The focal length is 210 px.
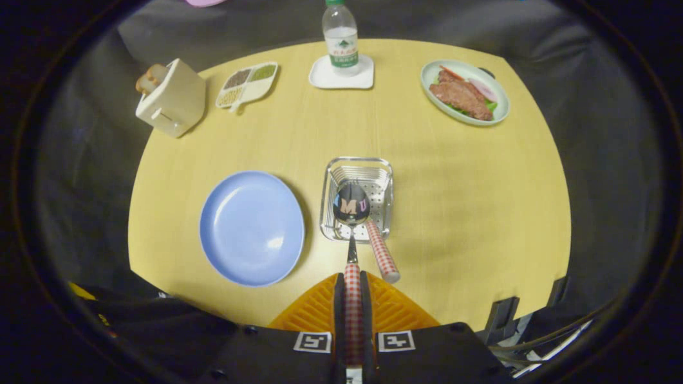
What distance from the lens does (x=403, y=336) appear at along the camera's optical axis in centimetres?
6.2

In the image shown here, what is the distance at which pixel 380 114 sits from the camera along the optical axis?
1.179 ft

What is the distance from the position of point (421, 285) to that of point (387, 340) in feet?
0.84

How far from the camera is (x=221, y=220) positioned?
0.34 meters

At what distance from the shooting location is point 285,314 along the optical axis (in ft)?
0.29

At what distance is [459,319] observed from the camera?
242mm

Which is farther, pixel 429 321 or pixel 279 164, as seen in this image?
pixel 279 164

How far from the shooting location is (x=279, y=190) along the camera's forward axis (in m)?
0.33

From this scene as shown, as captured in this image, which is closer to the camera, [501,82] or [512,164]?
[512,164]

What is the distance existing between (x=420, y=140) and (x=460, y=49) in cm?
41.0

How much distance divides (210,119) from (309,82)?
0.898 ft

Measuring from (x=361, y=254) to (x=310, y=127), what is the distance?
27.1cm

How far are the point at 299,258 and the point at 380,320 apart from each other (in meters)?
0.25

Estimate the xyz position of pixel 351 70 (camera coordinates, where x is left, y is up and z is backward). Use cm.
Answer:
(-1.7, 28.9, -36.8)

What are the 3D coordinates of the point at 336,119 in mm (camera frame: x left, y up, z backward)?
(10, 153, -369)

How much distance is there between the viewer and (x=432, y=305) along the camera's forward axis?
0.26 meters

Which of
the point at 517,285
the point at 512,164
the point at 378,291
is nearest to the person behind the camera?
the point at 378,291

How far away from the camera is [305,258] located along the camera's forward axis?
0.31 m

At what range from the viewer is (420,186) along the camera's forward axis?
315 millimetres

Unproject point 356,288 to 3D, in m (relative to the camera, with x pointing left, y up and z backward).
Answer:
(-0.009, -0.072, -0.123)

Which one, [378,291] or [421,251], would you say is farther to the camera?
[421,251]

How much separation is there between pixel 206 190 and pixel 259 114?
0.21m

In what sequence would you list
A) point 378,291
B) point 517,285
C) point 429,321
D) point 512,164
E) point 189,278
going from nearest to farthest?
point 429,321
point 378,291
point 517,285
point 512,164
point 189,278
